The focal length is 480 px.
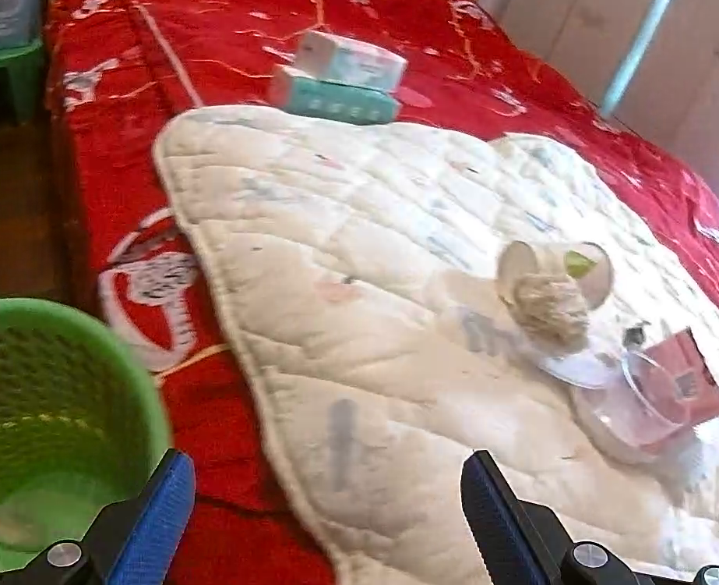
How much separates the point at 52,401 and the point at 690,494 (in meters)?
0.572

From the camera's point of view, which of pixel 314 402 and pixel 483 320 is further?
pixel 483 320

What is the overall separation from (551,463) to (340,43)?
510 millimetres

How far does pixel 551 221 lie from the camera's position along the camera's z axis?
56.9 centimetres

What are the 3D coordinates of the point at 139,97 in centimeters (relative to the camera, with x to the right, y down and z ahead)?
(-30.8, -28.6, 59.7)

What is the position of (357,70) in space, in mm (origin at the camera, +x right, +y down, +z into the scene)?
(1, -285, 572)

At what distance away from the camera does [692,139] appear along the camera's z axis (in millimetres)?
1606

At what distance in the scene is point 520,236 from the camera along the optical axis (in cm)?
50.9

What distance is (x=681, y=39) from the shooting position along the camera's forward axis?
1.525 metres

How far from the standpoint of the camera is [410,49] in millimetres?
1232

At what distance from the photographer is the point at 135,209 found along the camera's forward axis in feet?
1.415

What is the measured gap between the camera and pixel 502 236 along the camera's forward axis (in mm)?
496

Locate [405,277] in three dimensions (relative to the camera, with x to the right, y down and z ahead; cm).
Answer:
(3.2, -1.1, 33.3)

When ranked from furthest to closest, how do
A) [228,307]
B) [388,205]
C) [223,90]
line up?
[223,90] → [388,205] → [228,307]

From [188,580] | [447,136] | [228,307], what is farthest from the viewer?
[447,136]

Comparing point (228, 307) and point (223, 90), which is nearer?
point (228, 307)

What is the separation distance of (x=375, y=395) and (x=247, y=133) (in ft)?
1.046

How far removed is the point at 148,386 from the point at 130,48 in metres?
0.739

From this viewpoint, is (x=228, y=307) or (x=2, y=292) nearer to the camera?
(x=228, y=307)

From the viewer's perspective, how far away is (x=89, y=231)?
16.76 inches

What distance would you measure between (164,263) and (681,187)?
4.643 feet

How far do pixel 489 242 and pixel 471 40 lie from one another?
140.0 centimetres

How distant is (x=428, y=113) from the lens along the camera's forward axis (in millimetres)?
742
